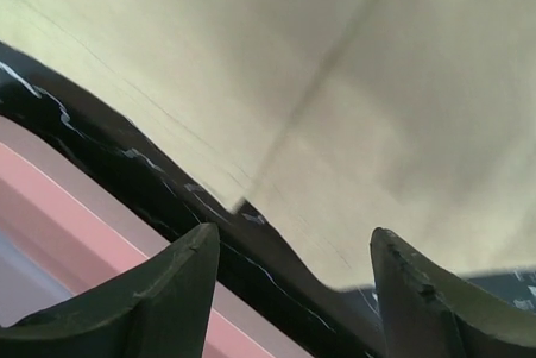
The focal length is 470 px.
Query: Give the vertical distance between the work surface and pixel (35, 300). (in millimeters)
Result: About 49 mm.
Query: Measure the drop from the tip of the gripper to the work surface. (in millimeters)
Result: About 42 mm.
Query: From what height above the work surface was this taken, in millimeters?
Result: About 122 mm.
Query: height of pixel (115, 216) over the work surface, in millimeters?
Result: About 23 mm.
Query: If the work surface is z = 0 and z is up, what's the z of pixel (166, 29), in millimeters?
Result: About 0 mm.
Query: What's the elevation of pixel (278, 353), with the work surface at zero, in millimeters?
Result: About 26 mm.
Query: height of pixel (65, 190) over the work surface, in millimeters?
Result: About 29 mm.
